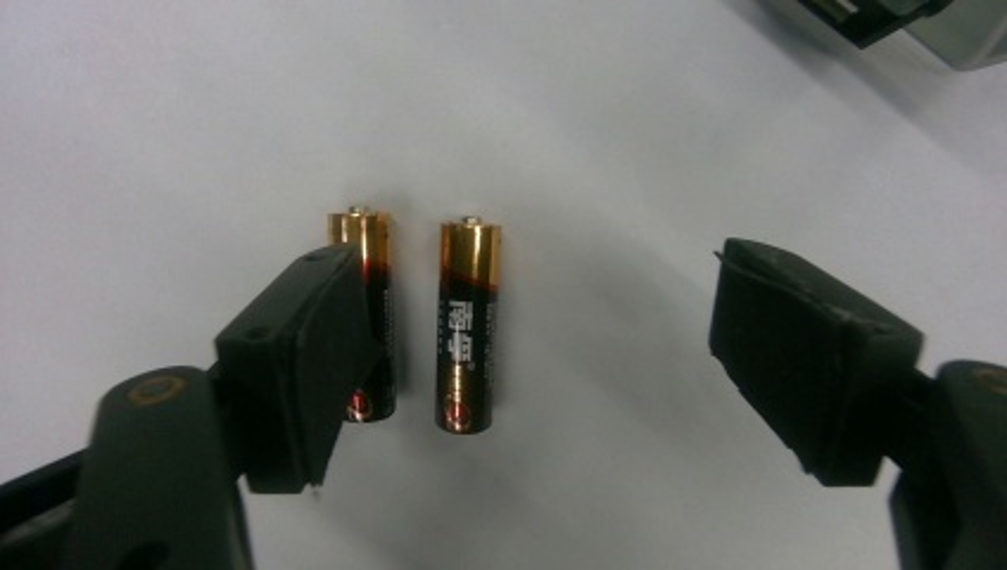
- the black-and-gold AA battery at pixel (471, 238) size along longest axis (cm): 5.1
